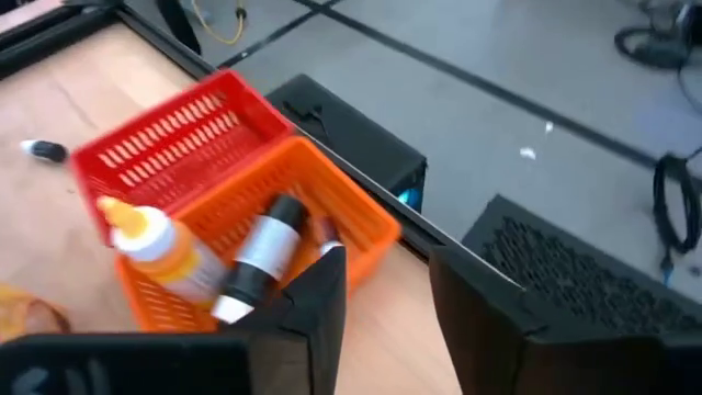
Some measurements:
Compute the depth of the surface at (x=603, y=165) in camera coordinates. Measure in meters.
1.25
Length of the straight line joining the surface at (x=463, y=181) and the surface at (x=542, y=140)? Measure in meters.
0.36
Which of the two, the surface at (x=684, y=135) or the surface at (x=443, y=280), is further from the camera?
surface at (x=684, y=135)
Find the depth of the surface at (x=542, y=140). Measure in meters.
1.34
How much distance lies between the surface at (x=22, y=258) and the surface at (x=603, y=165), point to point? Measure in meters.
1.52
